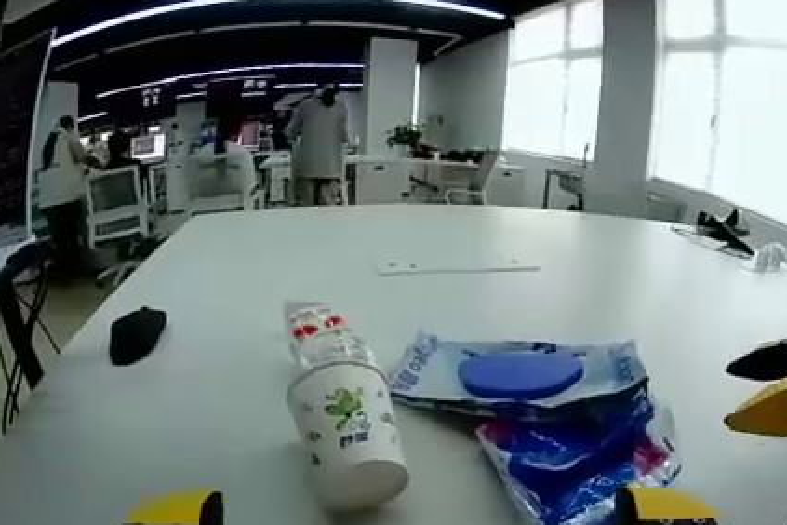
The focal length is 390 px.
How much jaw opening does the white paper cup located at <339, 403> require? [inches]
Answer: about 2.1 inches
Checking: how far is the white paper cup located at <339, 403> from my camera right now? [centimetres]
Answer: about 22.7 centimetres
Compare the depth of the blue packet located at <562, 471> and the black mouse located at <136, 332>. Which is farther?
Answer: the black mouse
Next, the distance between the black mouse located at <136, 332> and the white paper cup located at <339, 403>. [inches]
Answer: about 11.5 inches
